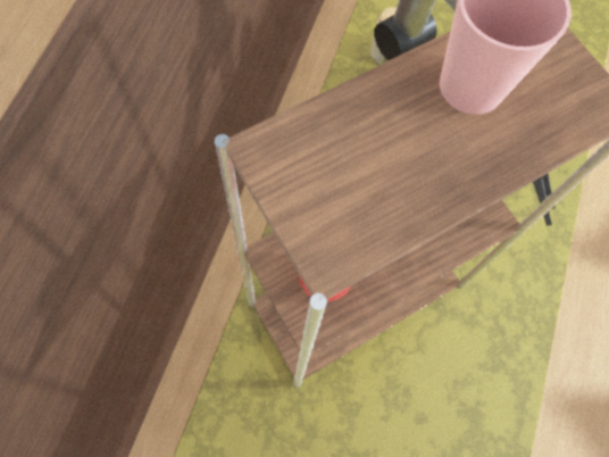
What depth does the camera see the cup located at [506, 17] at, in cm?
49.6
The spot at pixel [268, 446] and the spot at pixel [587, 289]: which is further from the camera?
spot at pixel [587, 289]
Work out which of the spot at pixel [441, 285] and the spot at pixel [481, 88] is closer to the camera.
spot at pixel [481, 88]
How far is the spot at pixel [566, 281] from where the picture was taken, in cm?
184.6
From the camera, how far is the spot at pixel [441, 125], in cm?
52.5
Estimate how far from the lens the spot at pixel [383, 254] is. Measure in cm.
48.1
